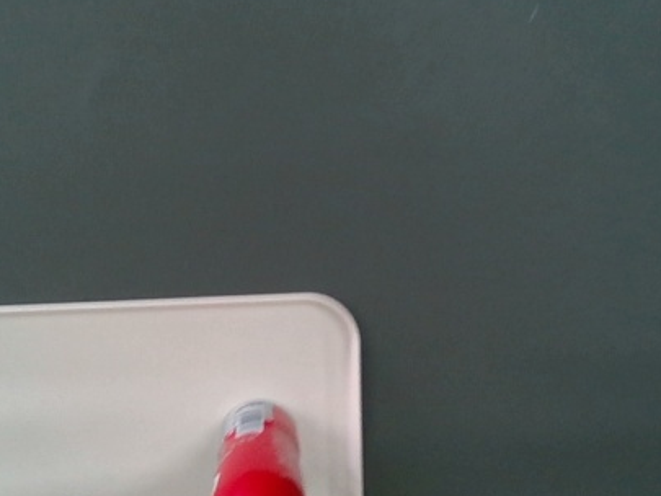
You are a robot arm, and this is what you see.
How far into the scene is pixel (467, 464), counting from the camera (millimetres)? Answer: About 428 millimetres.
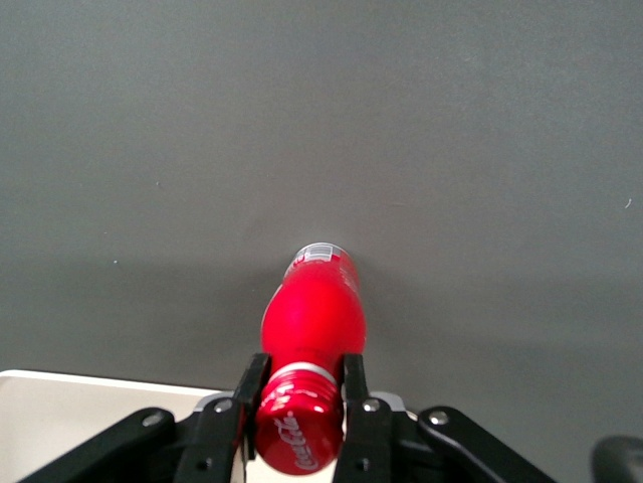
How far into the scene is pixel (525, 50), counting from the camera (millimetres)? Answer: About 268 millimetres.
